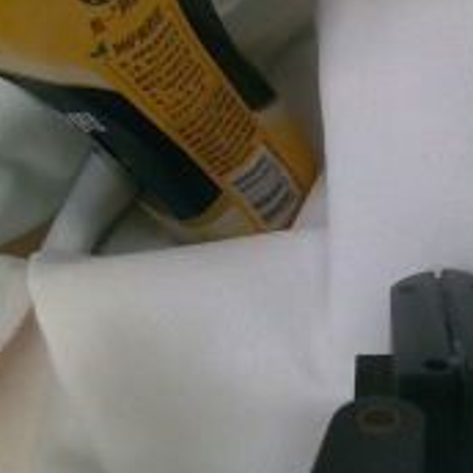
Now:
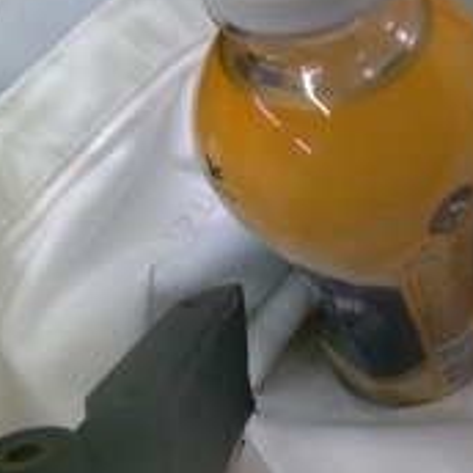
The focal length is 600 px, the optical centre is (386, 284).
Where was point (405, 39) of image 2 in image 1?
out of view
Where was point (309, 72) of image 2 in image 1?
out of view
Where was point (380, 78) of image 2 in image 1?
out of view
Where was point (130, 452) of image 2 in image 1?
out of view
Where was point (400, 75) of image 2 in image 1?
out of view
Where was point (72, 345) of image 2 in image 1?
out of view
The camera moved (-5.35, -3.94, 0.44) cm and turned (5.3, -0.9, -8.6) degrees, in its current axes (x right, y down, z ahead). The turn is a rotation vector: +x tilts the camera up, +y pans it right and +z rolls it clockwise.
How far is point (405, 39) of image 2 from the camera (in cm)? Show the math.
Match in image 1: out of view, so can't triangulate
Depth by eye ~ 9.2 cm
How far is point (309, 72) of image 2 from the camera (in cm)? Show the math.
Match in image 1: out of view, so can't triangulate
Depth by eye ~ 9.0 cm
